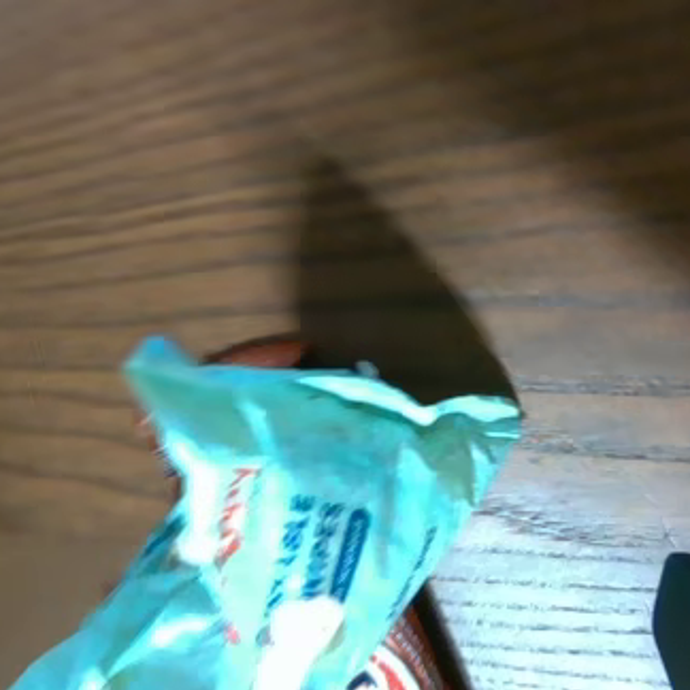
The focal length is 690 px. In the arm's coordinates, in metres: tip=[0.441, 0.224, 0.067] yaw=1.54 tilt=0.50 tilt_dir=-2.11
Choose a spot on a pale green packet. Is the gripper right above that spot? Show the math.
Pale green packet: pixel (335, 471)
Spot straight below the gripper: (383, 532)
Offset right in the picture ~ -0.009 m
Offset up in the picture ~ 0.012 m
Picture right, in the arm's axes = (cos(yaw), sin(yaw)) = (cos(1.54), sin(1.54)) = (0.031, 1.000)
Picture up, in the arm's axes = (-sin(yaw), cos(yaw)) = (-1.000, 0.031)
Move = offset right * picture right + offset up * picture up = -0.009 * (0.031, 1.000) + 0.012 * (-1.000, 0.031) = (-0.012, -0.009) m
Goal = tip + move = (0.441, 0.224) + (-0.012, -0.009) = (0.429, 0.215) m
Length of the move = sqrt((-0.012)**2 + (-0.009)**2) = 0.015 m
Lined up (within 0.02 m)? 0.015 < 0.02, so yes
